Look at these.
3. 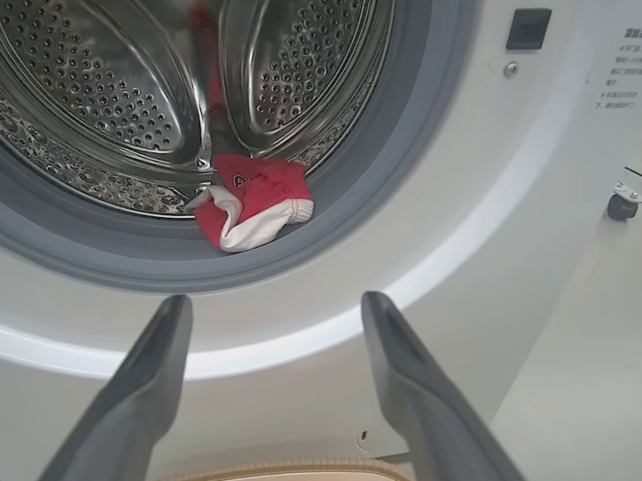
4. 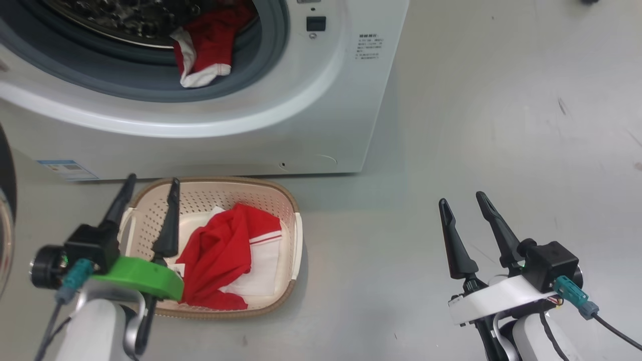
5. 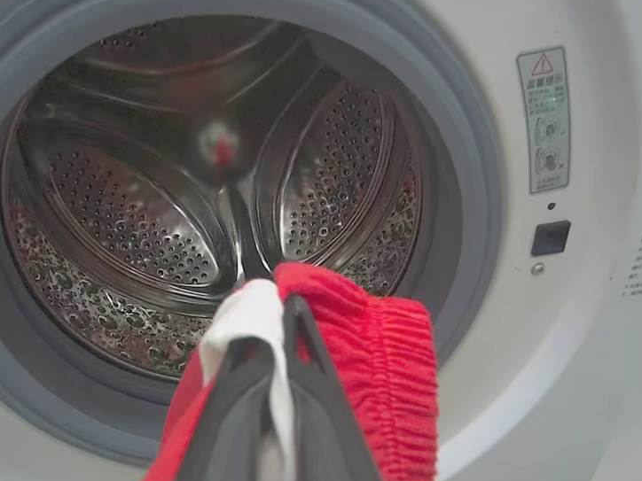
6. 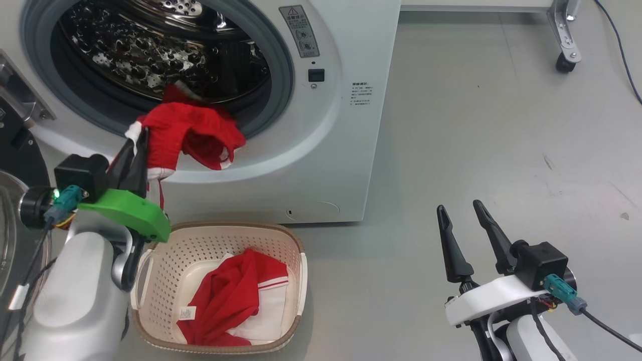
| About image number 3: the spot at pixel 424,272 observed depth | 12.3 inches |
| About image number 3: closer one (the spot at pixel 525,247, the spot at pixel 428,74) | The spot at pixel 428,74 |
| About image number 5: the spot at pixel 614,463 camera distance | 27.7 inches |
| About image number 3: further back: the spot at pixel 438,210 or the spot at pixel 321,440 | The spot at pixel 321,440 |
